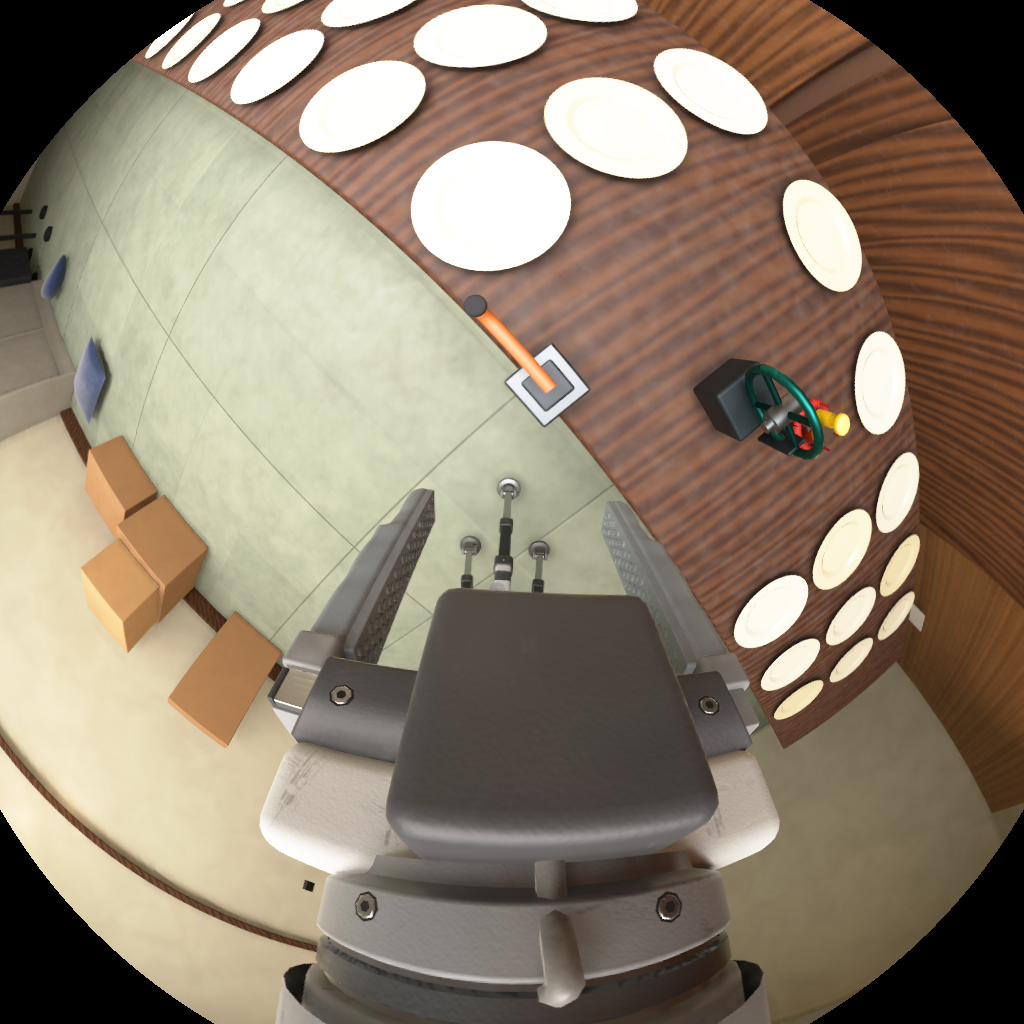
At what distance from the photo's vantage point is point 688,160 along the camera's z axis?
0.36m

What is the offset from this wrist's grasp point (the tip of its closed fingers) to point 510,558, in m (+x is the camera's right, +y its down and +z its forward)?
(-0.008, 0.136, 0.864)

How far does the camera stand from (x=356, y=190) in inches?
16.06

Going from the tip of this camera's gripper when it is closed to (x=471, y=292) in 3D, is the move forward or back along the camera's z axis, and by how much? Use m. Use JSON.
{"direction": "forward", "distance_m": 0.337}

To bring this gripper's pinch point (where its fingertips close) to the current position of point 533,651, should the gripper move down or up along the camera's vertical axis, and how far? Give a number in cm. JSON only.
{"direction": "down", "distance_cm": 1.7}

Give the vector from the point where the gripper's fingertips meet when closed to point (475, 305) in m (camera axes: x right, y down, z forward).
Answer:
(-0.049, -0.258, 0.225)

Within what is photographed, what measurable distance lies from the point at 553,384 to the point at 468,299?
16.0cm

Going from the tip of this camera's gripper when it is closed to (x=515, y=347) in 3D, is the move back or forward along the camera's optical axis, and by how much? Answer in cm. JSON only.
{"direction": "forward", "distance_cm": 26.7}

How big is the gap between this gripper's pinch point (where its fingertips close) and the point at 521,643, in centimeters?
12.9

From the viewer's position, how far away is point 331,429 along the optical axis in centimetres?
138.4

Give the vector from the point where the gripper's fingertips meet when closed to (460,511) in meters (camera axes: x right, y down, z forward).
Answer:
(-0.228, -0.002, 1.373)

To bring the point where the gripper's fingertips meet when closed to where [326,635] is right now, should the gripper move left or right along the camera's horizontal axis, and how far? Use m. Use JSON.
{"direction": "left", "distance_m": 0.048}

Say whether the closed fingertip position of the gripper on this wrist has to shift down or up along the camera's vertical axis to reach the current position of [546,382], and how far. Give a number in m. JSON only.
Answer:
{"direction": "up", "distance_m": 0.173}

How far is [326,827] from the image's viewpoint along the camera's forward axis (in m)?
0.03

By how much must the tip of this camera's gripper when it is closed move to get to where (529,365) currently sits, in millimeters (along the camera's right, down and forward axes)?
(19, -194, 277)

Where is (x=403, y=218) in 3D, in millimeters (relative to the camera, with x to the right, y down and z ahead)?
(-184, -498, 442)

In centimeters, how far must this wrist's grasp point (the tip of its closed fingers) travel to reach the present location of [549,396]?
38.9

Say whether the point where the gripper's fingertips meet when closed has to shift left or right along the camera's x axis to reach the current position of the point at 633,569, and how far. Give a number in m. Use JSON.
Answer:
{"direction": "right", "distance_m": 0.040}
